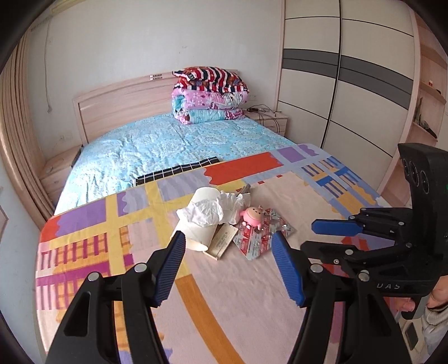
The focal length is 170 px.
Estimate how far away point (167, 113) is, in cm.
156.8
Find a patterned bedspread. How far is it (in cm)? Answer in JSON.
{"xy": [224, 308], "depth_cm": 16.8}
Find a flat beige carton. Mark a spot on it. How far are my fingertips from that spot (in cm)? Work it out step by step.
Where the fingertips would meet: pixel (228, 236), depth ~ 13.1 cm
Flat beige carton: pixel (224, 238), depth ~ 23.5 cm
Ahead = object depth - fingertip depth = 23.5 - 13.1 = 10.4 cm
Right of the fingertips ~ -0.6 cm
Down from the fingertips ~ 3.1 cm
Total distance = sqrt(ahead**2 + right**2 + down**2) = sqrt(10.4**2 + (-0.6)**2 + 3.1**2) = 10.9 cm
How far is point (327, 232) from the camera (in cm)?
16.6
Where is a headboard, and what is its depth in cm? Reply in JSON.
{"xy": [120, 109], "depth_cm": 129.2}
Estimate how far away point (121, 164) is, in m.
0.86
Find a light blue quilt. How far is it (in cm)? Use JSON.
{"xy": [168, 146], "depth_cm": 101.9}
